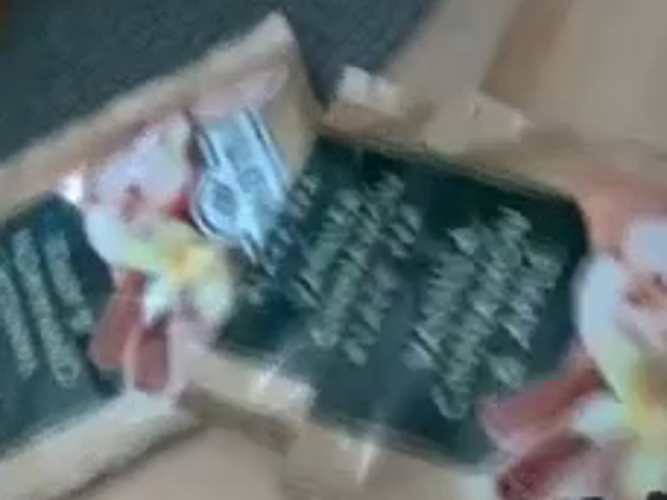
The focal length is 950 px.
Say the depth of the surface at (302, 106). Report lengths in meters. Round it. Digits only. 0.18
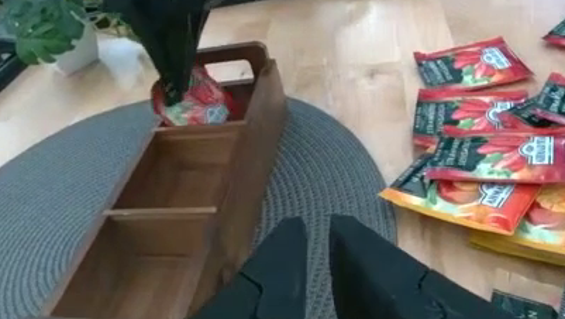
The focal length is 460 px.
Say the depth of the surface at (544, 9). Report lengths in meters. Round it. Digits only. 0.42
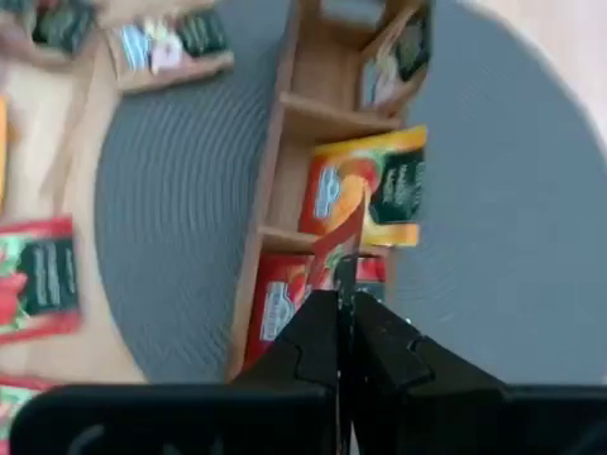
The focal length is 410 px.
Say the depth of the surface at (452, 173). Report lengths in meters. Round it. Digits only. 0.29
